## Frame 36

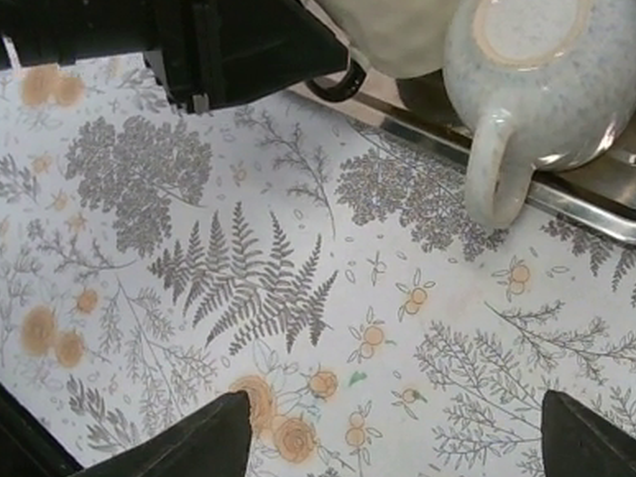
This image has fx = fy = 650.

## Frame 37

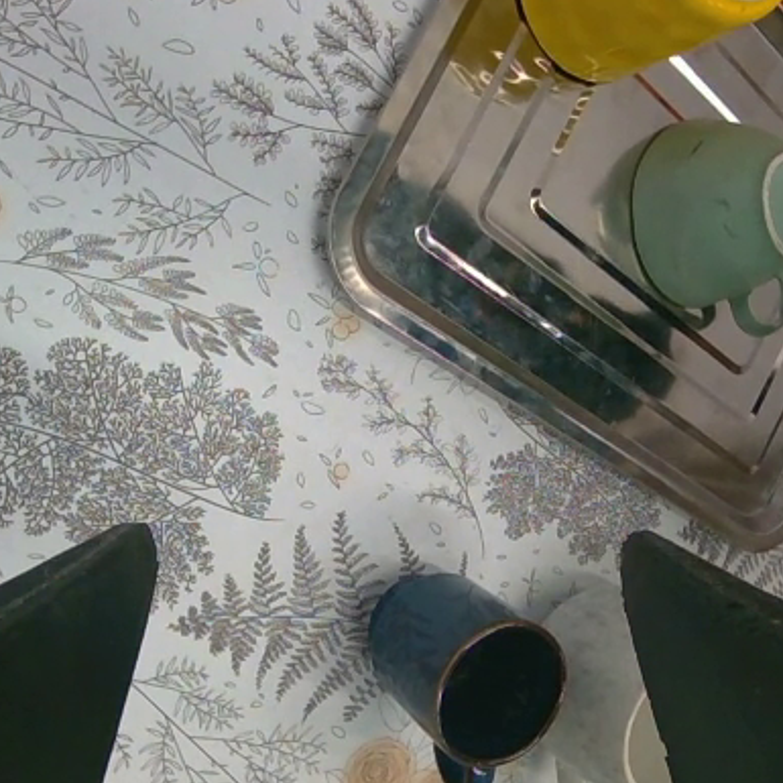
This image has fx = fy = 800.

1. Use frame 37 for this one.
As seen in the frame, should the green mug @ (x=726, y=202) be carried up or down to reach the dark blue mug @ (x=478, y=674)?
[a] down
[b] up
a
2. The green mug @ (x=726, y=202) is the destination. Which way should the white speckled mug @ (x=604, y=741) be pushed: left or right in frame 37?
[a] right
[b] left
a
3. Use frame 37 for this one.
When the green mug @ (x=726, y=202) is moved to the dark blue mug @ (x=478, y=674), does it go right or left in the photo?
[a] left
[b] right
a
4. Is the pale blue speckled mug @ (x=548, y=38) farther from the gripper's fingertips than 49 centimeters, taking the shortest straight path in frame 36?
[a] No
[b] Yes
a
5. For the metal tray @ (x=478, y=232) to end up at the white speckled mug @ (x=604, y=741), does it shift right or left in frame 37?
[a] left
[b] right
b
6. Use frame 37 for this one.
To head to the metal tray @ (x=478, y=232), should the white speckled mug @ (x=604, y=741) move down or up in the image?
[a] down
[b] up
b
